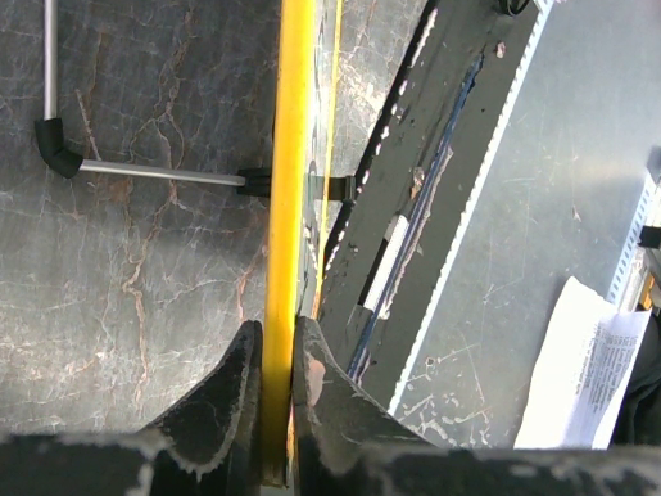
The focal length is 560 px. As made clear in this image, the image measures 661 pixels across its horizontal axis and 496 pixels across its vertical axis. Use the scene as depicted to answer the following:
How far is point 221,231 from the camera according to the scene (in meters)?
0.290

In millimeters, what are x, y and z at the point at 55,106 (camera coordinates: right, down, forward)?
(-114, -59, 222)

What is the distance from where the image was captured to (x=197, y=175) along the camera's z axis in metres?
0.271

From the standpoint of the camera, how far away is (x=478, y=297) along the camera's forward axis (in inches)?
19.06

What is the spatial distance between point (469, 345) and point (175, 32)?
1.149 feet

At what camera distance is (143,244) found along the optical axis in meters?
0.259

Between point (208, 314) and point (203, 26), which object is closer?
point (203, 26)

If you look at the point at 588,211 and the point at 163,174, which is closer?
the point at 163,174

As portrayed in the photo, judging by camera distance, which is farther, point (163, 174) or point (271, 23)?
point (271, 23)

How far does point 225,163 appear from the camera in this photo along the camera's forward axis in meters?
0.285

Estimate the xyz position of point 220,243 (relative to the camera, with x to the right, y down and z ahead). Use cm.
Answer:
(-5.9, -0.2, 29.1)

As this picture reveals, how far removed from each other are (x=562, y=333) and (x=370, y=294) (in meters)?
0.331

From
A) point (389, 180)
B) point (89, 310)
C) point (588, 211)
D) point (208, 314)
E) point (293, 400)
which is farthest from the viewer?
point (588, 211)

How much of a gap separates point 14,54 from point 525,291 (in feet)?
1.546

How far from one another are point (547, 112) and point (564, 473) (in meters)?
0.534

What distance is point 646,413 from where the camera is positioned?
0.976 metres

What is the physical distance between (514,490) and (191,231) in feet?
0.847

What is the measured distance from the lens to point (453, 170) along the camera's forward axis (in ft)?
1.396

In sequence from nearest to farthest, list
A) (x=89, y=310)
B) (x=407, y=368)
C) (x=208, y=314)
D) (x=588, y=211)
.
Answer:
(x=89, y=310) < (x=208, y=314) < (x=407, y=368) < (x=588, y=211)

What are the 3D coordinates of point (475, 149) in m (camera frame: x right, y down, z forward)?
(0.111, -0.076, 0.443)

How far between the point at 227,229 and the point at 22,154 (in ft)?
0.355

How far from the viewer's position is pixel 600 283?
2.222 ft

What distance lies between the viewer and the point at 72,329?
0.241 metres
